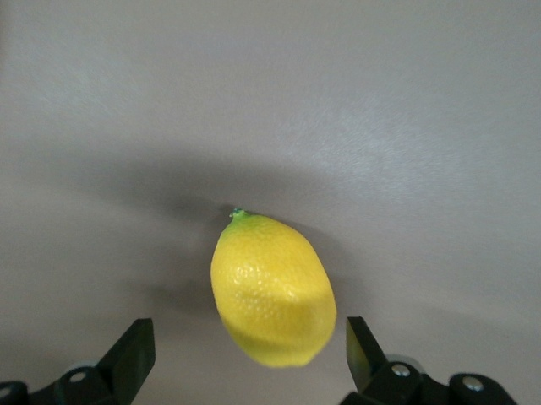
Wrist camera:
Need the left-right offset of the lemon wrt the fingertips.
right by 10 mm
